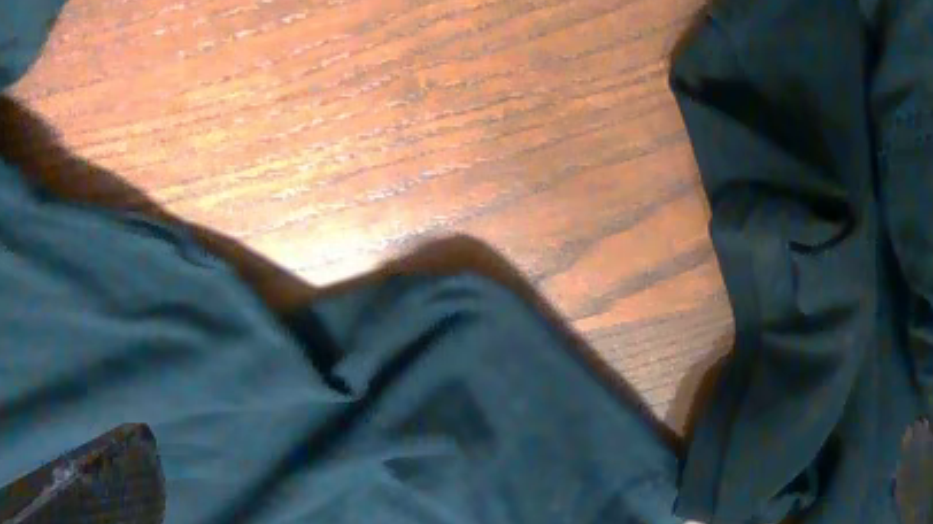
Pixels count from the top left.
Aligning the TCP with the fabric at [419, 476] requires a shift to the left.
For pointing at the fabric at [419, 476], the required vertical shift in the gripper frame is down.
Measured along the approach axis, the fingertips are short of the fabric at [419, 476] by 147 mm.
